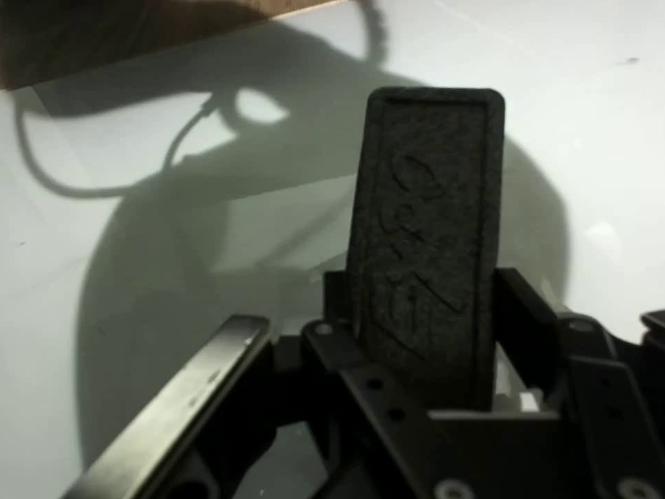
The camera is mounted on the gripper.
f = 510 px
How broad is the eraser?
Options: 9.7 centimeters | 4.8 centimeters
4.8 centimeters
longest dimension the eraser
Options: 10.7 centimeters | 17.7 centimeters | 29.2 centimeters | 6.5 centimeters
10.7 centimeters
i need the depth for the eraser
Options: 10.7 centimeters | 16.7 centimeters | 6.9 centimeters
16.7 centimeters
